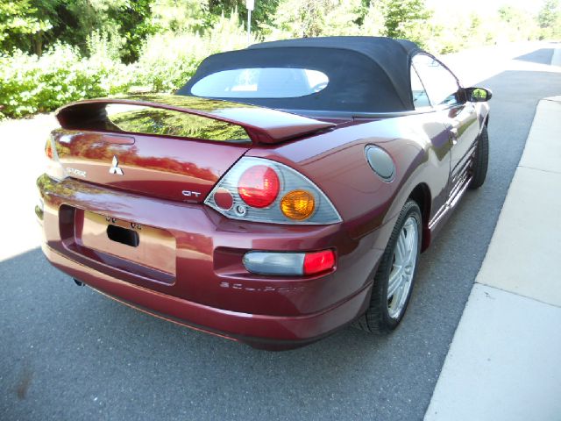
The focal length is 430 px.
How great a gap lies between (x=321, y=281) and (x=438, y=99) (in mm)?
2128

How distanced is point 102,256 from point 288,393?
1038mm

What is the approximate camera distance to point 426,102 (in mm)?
2877

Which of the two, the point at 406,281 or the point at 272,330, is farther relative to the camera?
the point at 406,281

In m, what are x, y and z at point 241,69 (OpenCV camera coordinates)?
(-0.26, -0.95, 2.92)

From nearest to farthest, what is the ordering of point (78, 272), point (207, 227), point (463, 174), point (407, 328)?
1. point (207, 227)
2. point (78, 272)
3. point (407, 328)
4. point (463, 174)

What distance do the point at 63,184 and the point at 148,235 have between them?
62cm

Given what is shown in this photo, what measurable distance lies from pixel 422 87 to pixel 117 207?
84.6 inches

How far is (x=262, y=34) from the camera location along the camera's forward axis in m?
20.9

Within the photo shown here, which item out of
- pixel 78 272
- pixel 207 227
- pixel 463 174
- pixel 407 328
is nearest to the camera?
pixel 207 227

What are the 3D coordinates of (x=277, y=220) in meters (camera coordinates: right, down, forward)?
(-0.01, 0.04, 1.55)

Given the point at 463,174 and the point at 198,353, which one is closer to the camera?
the point at 198,353

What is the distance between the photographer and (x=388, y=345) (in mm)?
2258

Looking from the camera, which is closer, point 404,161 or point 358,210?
point 358,210

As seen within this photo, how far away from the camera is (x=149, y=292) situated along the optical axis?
5.72ft

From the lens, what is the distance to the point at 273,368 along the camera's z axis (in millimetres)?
2100

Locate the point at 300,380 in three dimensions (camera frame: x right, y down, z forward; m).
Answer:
(0.09, 0.80, 2.03)

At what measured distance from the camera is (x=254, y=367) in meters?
2.10

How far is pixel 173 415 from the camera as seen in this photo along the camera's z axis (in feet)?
5.95

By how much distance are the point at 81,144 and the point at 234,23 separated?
53.5 feet

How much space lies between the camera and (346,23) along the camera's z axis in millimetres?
19062

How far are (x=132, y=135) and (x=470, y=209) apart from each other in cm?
339

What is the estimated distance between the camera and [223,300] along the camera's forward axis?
1597 millimetres
